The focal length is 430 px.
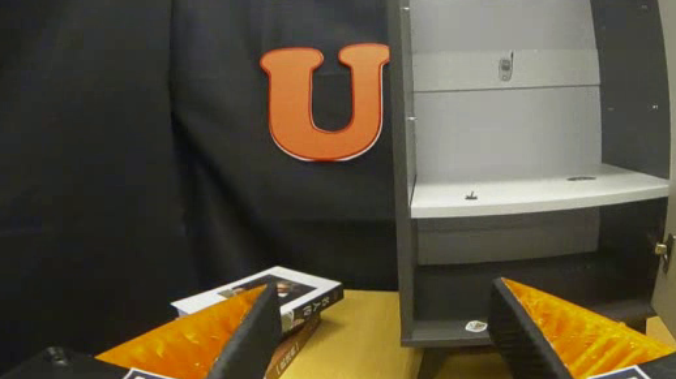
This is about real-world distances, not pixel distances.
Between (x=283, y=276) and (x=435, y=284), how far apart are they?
0.887 ft

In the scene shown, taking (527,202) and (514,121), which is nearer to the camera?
(527,202)

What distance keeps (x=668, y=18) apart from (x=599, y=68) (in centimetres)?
29.0

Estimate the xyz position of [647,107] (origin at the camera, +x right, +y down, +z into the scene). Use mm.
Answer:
(440, -111, 466)

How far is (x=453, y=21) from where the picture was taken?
2.209ft

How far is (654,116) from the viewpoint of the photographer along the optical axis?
44.8cm

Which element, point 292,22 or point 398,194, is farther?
point 292,22

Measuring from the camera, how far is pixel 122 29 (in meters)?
0.815

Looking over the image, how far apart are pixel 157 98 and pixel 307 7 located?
448mm

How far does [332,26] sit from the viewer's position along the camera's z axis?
90.9 cm

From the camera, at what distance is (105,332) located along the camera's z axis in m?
0.821

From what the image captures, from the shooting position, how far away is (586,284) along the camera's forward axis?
1.780ft

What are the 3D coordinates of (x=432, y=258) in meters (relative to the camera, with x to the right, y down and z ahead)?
(0.164, 0.145, 0.728)

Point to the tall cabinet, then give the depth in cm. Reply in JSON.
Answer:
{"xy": [521, 76], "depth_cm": 67.2}

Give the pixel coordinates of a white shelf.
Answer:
(534, 193)

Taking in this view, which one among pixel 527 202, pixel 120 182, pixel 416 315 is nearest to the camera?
pixel 527 202

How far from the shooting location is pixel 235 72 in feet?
3.141

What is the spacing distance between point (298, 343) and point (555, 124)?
2.085 ft

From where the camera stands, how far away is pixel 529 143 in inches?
27.65
